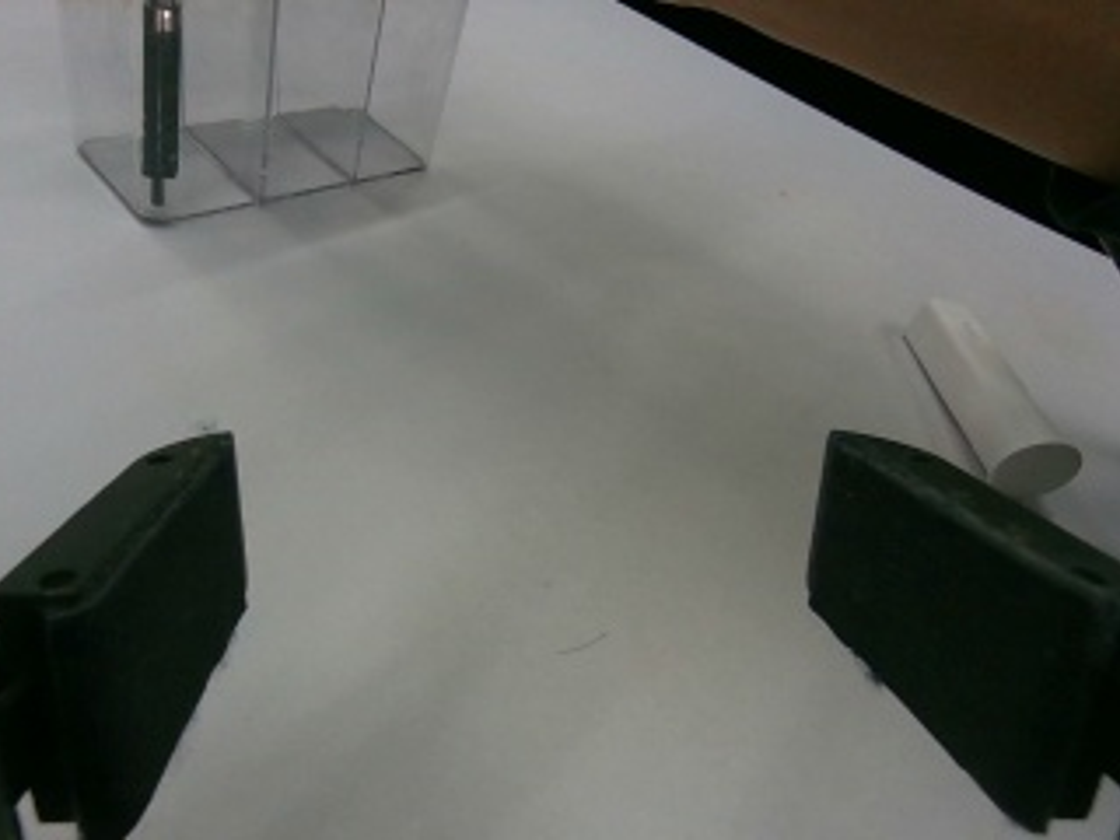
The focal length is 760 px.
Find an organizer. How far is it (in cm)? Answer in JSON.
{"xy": [253, 99], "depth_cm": 24.3}
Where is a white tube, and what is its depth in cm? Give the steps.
Position in the image: (1034, 463)
Edges: (960, 421), (1018, 376)
Span in pixels = √((1018 − 960)² + (421 − 376)²) = 73 px
Real span ≈ 2.6 cm
Distance = focal length × real span ÷ span in pixels = 760 × 2.6 ÷ 73 = 27.1 cm
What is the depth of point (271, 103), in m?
0.248
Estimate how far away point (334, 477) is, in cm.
19.8
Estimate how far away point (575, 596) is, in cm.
19.0
